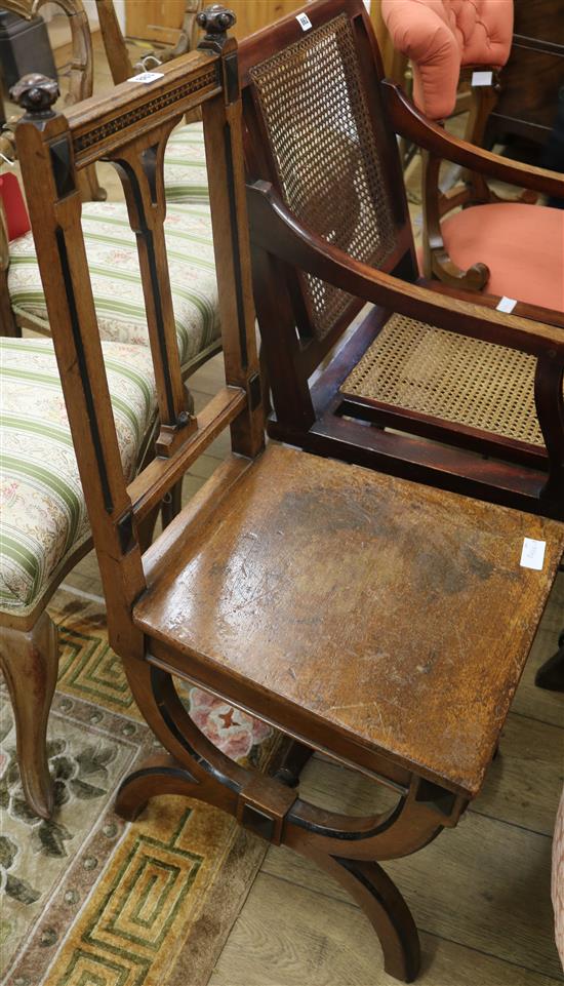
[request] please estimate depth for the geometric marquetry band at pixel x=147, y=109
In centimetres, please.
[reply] about 161.5cm
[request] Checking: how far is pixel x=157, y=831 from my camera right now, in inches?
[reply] about 88.6in
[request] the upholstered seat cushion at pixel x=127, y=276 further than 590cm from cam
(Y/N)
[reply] N
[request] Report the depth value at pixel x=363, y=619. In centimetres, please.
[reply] about 185.1cm
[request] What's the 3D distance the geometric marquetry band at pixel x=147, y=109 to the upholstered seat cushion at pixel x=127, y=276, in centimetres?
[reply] about 90.0cm
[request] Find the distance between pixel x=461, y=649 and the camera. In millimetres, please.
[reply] about 1819mm
